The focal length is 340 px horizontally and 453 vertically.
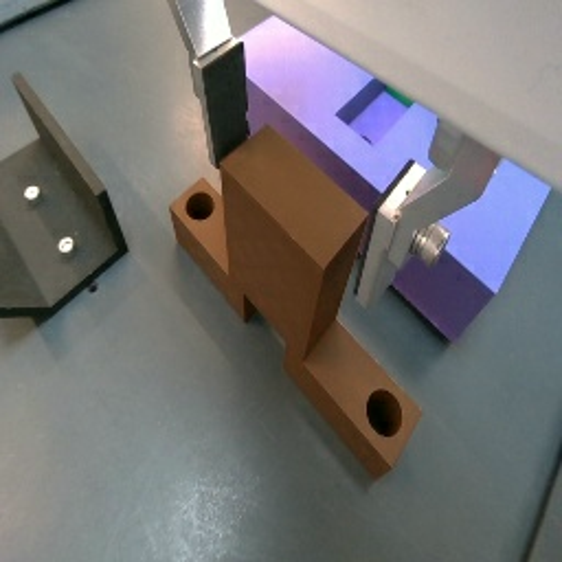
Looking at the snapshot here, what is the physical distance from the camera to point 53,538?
174 mm

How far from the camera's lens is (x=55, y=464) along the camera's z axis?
18.8cm

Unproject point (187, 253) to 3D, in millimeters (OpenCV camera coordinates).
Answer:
(-63, -15, 249)

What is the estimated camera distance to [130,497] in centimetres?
18.3

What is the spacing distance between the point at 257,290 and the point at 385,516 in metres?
0.116

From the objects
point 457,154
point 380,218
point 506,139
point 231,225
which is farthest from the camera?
point 231,225

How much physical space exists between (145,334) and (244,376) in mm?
68

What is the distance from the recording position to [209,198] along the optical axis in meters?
0.236

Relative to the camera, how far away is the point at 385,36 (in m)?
0.069

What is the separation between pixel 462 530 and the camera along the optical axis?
18.5cm

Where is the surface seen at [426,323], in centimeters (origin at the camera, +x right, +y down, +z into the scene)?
(10.5, 2.2, 23.6)

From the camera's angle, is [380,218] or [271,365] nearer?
[380,218]

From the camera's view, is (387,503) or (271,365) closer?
(387,503)

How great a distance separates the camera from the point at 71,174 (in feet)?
0.776

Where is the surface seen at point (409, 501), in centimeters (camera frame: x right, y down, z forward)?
(7.5, 9.3, 19.0)

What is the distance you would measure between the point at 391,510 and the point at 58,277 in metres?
0.235

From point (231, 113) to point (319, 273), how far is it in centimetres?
7.2

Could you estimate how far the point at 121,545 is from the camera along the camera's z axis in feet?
0.571

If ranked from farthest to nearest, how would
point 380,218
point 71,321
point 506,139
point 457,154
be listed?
point 71,321 → point 380,218 → point 457,154 → point 506,139

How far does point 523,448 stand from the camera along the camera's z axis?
0.205 meters

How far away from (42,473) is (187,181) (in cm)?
17.7

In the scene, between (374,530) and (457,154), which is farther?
(374,530)

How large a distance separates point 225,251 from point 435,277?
13.0cm
